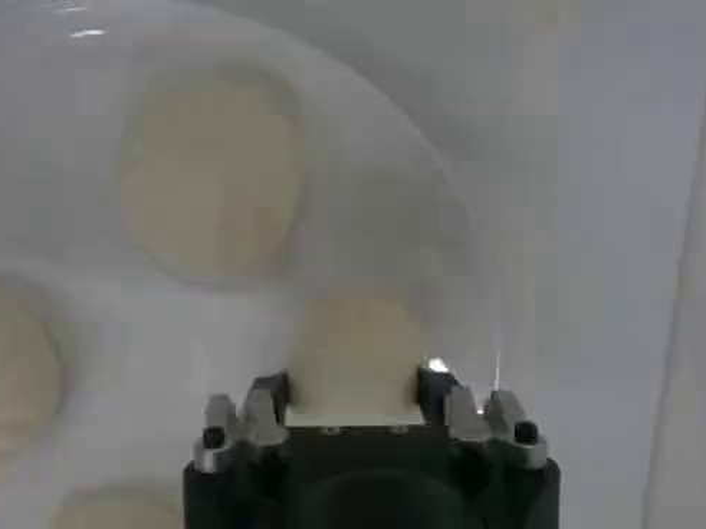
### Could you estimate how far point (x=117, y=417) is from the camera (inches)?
8 inches.

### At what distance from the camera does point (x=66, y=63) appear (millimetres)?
177 millimetres.

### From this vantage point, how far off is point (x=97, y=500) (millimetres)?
200 millimetres.

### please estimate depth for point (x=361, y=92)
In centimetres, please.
21 centimetres.

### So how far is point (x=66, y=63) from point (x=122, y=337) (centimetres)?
11 centimetres.

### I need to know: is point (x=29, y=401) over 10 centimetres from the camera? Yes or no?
Yes.

